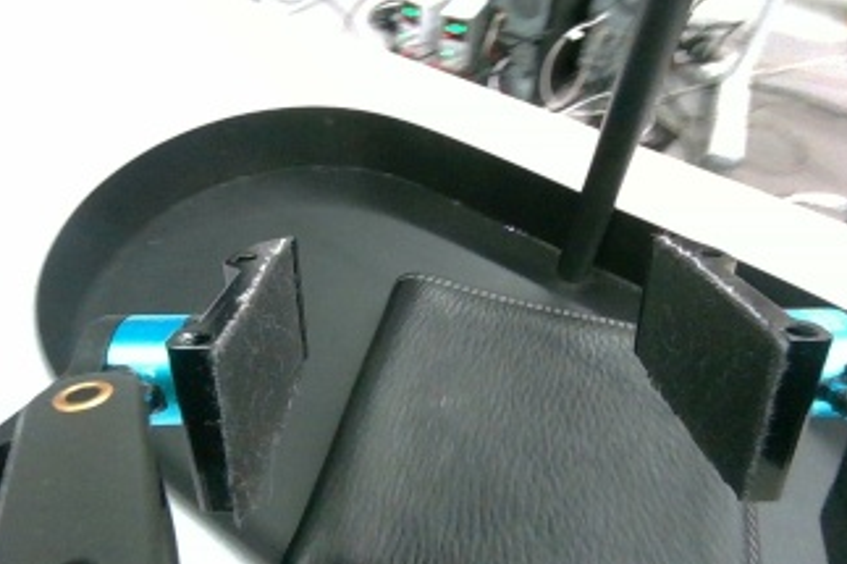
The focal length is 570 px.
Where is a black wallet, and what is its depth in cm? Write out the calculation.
Pixel: (525, 499)
Edge pixels: (342, 427), (753, 525)
Span in pixels = sqrt((753 - 342)^2 + (525 - 427)^2) = 423 px
Physical span: about 10.7 cm
Distance = focal length * physical span / span in pixels = 570 * 10.7 / 423 = 14.4 cm
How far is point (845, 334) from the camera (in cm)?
8.0
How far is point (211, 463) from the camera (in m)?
0.078
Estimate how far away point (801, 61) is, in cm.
165.8
